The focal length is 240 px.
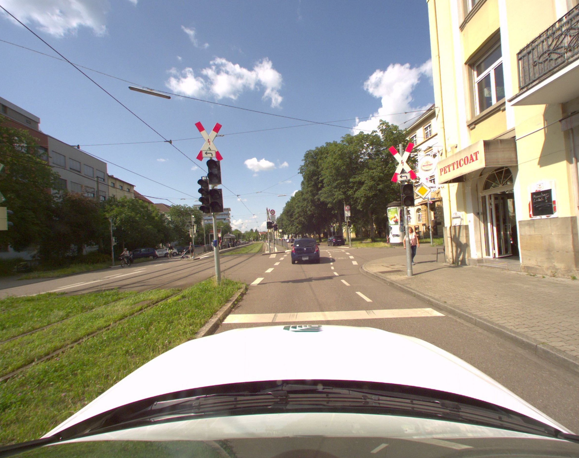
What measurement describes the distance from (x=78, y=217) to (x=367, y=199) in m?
31.3

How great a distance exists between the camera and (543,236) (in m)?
5.83

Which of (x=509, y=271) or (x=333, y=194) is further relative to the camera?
(x=333, y=194)

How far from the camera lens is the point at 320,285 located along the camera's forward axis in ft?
25.2

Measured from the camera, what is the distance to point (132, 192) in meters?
65.2

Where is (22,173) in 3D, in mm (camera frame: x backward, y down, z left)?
(-22700, -4954, 24109)

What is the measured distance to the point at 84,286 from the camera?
1062 centimetres

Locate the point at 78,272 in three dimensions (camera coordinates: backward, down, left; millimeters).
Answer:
(-18927, 3354, 16179)

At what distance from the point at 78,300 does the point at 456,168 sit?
1233cm

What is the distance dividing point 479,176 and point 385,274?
4674 mm

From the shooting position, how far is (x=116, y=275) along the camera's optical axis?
14.8m

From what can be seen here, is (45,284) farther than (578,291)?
Yes

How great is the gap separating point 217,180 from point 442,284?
7.19 meters

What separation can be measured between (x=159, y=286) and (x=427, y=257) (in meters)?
13.1

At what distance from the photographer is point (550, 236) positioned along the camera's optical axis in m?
5.66

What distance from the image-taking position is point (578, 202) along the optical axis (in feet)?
17.0

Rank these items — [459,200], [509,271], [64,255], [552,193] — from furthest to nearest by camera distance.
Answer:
1. [64,255]
2. [459,200]
3. [509,271]
4. [552,193]

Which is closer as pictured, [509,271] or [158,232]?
[509,271]

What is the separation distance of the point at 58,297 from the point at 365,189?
23.2 metres

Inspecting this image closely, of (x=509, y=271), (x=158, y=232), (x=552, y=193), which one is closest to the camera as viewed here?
(x=552, y=193)

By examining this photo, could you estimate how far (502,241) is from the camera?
30.6 feet

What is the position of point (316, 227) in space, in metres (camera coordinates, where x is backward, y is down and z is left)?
(-57.69, -0.39, -6.89)

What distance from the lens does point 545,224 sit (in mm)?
5766
